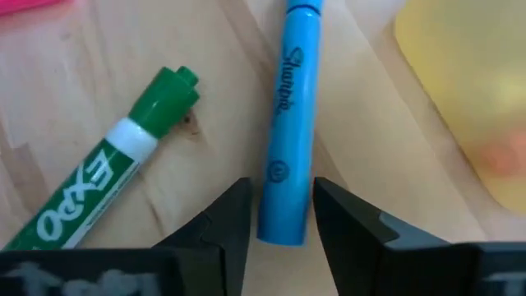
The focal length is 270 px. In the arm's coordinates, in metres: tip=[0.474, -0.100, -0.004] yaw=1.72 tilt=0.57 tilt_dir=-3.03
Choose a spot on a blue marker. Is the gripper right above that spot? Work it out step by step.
Blue marker: at (287, 141)
Going straight down, the gripper lands at: (287, 191)
Error right in the picture ≈ -0.002 m
Error up in the picture ≈ 0.018 m
Picture right, in the arm's axes = (cos(yaw), sin(yaw)) = (cos(1.72), sin(1.72)) = (-0.149, 0.989)
Picture up, in the arm's axes = (-sin(yaw), cos(yaw)) = (-0.989, -0.149)
Move = error right × picture right + error up × picture up = -0.002 × (-0.149, 0.989) + 0.018 × (-0.989, -0.149) = (-0.018, -0.005) m
Target = tip + move = (0.474, -0.100) + (-0.018, -0.005) = (0.456, -0.105) m
Distance to move = √((-0.018)² + (-0.005)²) = 0.019 m
Lined up (within 0.02 m)? 0.019 < 0.02, so yes
